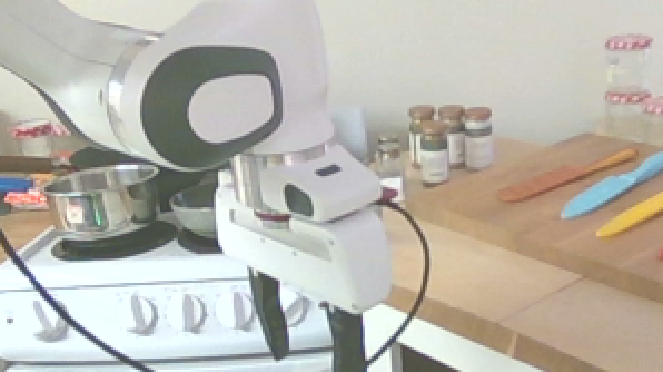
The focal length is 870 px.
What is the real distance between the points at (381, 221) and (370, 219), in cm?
1.0
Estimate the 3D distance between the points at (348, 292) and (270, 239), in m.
0.102
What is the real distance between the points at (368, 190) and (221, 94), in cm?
13.9
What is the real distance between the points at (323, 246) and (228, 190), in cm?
12.9
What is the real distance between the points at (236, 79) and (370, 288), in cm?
19.1
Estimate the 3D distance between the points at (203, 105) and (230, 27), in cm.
6.6
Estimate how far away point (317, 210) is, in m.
0.654
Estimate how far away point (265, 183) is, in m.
0.679
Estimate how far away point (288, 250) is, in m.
0.731
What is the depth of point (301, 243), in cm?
71.6
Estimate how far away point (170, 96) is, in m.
0.580
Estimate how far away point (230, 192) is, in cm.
76.9
